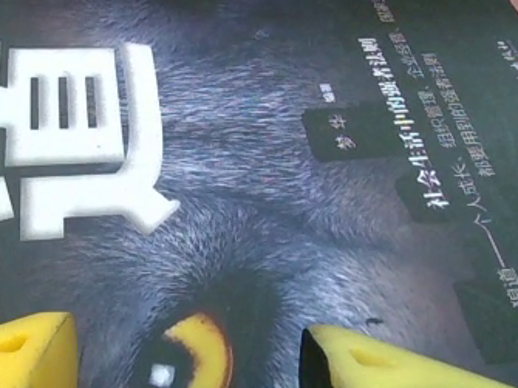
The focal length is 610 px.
how far left right up down to get on the cover at pixel [211, 133]
In millimetres, please.
Answer: Right 4 mm and up 17 mm.
Robot, how far forward along the gripper's pointing direction is the cover at pixel [211, 133] from your fingertips in millimetres?
Answer: Approximately 45 mm.
